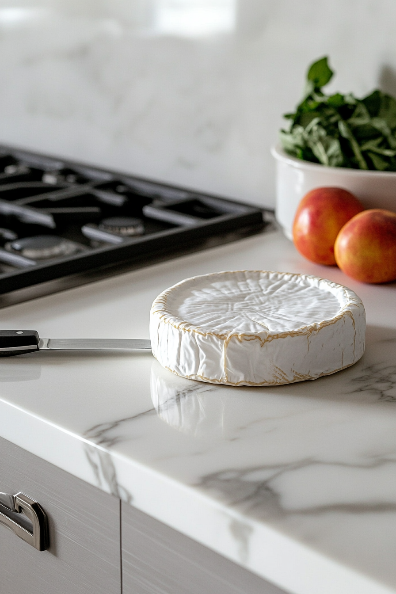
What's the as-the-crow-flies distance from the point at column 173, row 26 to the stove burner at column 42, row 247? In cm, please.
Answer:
43.2 cm
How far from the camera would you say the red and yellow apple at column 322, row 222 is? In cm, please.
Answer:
101.8 cm
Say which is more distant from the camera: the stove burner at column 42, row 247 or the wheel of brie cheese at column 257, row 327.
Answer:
The stove burner
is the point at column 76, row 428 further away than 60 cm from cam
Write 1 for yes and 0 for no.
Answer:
1
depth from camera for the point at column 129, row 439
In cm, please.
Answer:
74.3 cm
